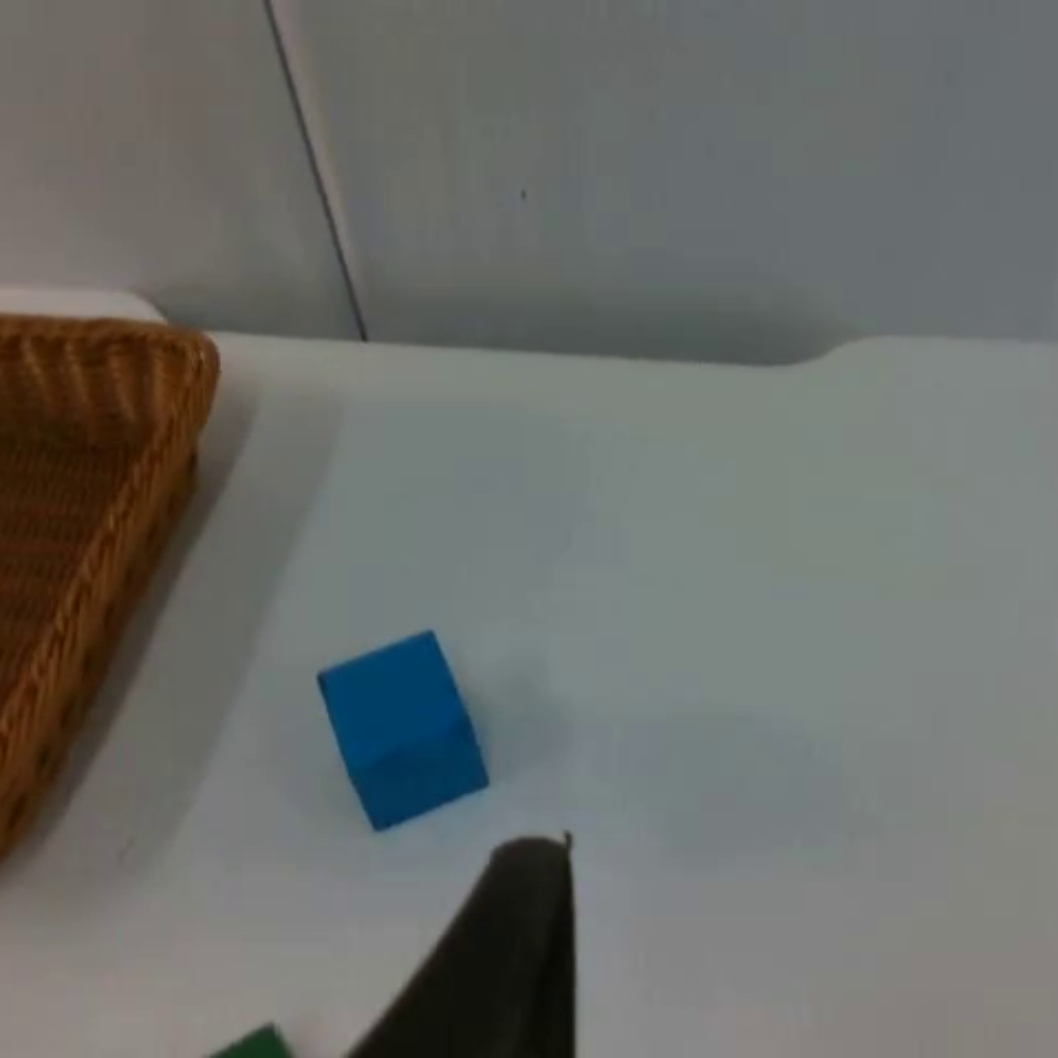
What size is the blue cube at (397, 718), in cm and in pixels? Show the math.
Actual size ≈ 6.6 cm
Edge pixels: (371, 653), (433, 807)
Apparent size = √((433 - 371)² + (807 - 653)²) = 166 px
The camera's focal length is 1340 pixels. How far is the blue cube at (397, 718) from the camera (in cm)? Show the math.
Distance from the camera = focal length × actual size / apparent size = 1340 × 6.6 / 166 = 53.3 cm
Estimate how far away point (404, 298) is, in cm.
74.7
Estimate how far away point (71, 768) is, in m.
0.572
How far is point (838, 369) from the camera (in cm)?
69.2
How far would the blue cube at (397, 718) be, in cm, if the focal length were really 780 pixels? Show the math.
Distance from the camera = focal length × actual size / apparent size = 780 × 6.6 / 166 = 31.0 cm
